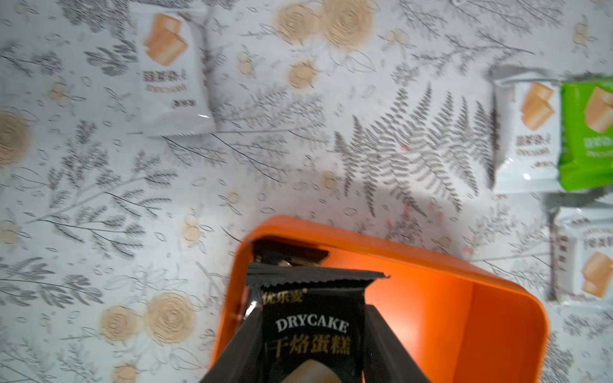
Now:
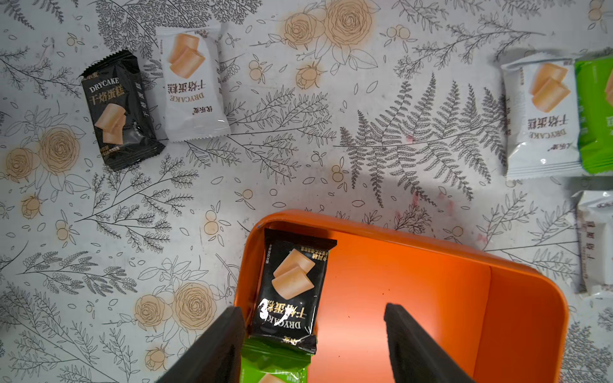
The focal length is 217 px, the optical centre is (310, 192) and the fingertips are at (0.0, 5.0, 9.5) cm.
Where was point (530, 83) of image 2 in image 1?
[521, 101]
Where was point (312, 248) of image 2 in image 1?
[303, 260]
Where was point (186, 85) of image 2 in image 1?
[165, 74]
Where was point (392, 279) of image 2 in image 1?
[381, 290]
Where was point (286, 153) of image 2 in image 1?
[277, 156]
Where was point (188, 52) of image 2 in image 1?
[168, 36]
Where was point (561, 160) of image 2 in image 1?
[542, 177]
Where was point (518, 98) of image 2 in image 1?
[508, 114]
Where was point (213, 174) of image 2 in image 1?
[195, 175]
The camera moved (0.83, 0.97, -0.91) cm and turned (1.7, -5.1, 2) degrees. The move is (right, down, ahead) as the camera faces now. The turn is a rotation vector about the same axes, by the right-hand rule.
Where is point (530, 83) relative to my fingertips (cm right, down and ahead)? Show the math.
Same point in image 1: (521, 101)
Lens distortion: small
With the camera's turn undone = (521, 101) rotated by (-1.7, 5.1, -2) degrees = (555, 92)
Parallax in x = 555 - 530 = 25 px
Pixels from centre = 555 - 310 = 245 px
Depth = (focal length * move right - pixels from centre * move ahead) / parallax = (217 * 0.83 - 245 * (-0.91)) / 25 = (180.11 - (-222.95)) / 25 = 403.06 / 25 = 16.1 cm
Right of the camera: about 16.4 cm
Down from the camera: about -7.7 cm
From the fingertips = (right, down, depth) - fingertips = (16.4, -7.7, 16.1) - (0.0, 5.0, 9.5) = (16.4, -12.7, 6.6) cm
Is that point where the fingertips would close? no
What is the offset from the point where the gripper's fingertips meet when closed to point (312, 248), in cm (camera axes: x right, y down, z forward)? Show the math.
Same point in image 1: (303, 260)
Lens distortion: small
With the camera's turn undone = (303, 260) rotated by (-1.7, 5.1, -2) degrees = (325, 267)
Parallax in y = 267 - 248 = 19 px
Pixels from centre = 267 - 192 = 75 px
Depth = (focal length * move down - pixels from centre * move ahead) / parallax = (217 * 0.97 - 75 * (-0.91)) / 19 = (210.49 - (-68.25)) / 19 = 278.74 / 19 = 14.7 cm
Right of the camera: about 0.2 cm
Down from the camera: about 3.6 cm
From the fingertips = (right, down, depth) - fingertips = (0.2, 3.6, 14.7) - (0.0, 5.0, 9.5) = (0.2, -1.4, 5.2) cm
Is that point where the fingertips would close? no
